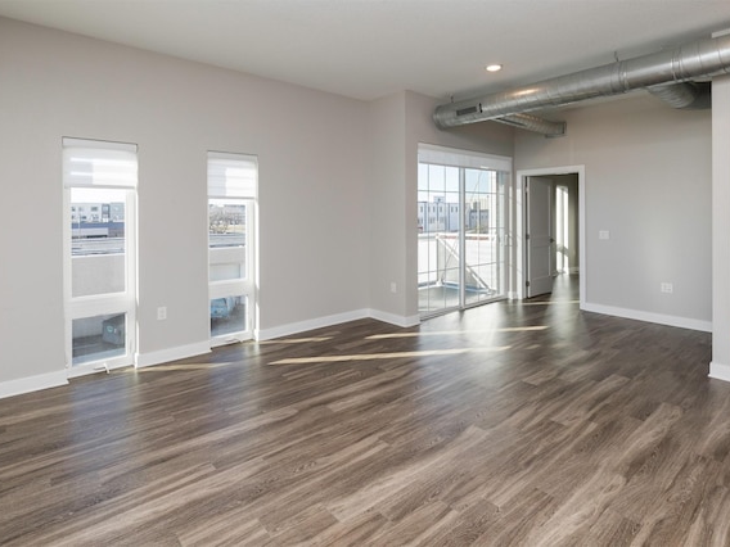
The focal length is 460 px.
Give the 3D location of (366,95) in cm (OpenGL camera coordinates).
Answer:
(2, 219, -562)

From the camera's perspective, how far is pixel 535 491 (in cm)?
226

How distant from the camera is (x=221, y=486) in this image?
2.30 meters

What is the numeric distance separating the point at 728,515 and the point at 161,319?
166 inches

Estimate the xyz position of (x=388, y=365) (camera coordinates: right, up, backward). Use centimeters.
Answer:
(22, -85, -421)

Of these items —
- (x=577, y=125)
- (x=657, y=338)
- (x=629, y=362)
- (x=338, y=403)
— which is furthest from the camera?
(x=577, y=125)

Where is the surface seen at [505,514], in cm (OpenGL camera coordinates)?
(64, -109, -209)

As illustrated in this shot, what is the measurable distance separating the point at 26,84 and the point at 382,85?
3.37 metres

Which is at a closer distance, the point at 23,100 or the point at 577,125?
the point at 23,100

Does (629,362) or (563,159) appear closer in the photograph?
(629,362)

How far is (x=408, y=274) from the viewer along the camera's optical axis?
5658mm

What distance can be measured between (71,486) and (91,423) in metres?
0.78

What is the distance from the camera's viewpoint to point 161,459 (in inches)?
101

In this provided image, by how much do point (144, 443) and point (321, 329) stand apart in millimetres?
2921

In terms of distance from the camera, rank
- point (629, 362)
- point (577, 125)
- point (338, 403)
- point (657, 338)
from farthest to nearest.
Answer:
point (577, 125), point (657, 338), point (629, 362), point (338, 403)

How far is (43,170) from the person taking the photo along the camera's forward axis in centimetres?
353

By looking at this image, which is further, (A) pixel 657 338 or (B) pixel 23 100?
(A) pixel 657 338

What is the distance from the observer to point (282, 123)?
5.04 meters

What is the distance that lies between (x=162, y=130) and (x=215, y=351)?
2187 millimetres

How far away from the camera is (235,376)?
12.8 feet

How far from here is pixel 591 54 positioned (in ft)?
13.9

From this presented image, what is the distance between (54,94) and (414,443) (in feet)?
12.4

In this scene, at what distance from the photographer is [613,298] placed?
20.4 feet
